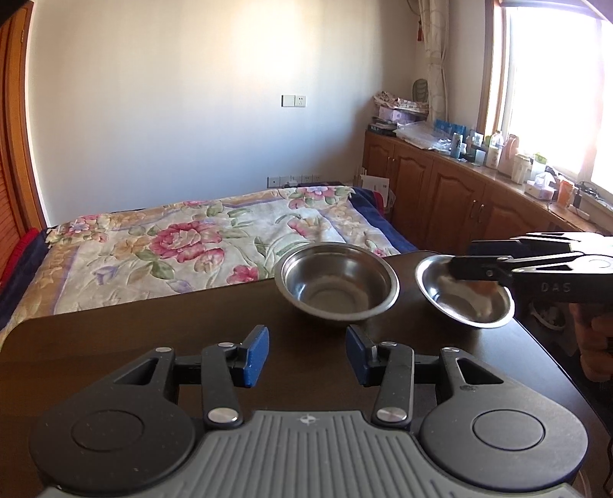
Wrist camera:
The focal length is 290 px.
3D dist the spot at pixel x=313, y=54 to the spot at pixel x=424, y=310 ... 195.2 centimetres
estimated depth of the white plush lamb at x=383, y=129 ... can't see any white plush lamb
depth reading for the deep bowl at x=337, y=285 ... 34.4 centimetres
